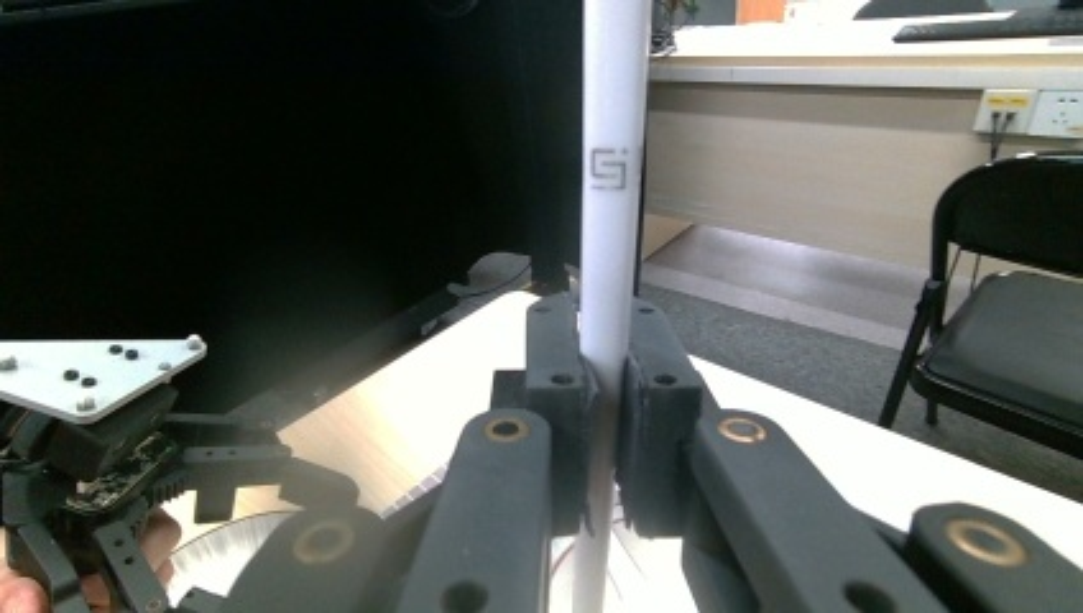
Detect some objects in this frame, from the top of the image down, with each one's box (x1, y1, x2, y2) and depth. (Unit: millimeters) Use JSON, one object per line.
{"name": "black monitor", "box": [0, 0, 547, 411], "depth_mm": 1268}
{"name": "white power outlet", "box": [973, 89, 1040, 135], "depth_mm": 1086}
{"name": "black folding chair", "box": [879, 151, 1083, 457], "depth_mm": 797}

